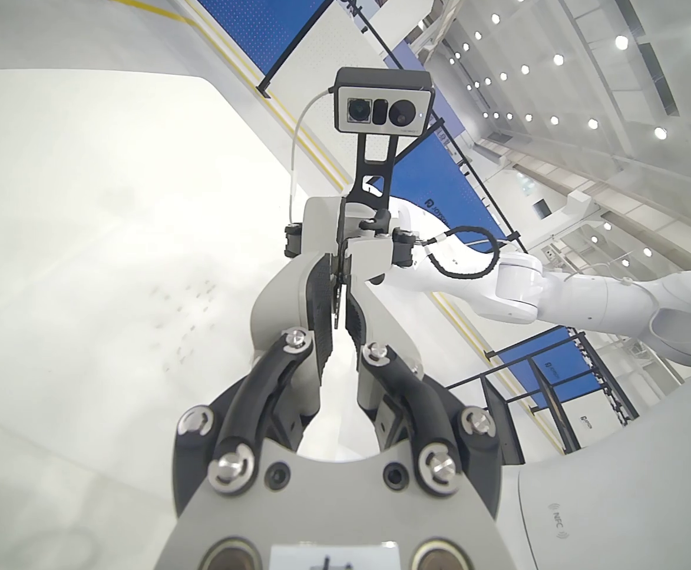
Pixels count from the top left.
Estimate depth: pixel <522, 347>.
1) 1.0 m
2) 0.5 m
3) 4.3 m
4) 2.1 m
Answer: 3
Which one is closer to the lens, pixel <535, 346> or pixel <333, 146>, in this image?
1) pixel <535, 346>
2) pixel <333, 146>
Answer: 2
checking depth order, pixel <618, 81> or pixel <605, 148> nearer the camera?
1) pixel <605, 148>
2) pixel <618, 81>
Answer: 2
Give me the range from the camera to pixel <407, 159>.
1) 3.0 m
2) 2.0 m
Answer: 1
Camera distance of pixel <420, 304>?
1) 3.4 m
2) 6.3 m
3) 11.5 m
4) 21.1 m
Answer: 1
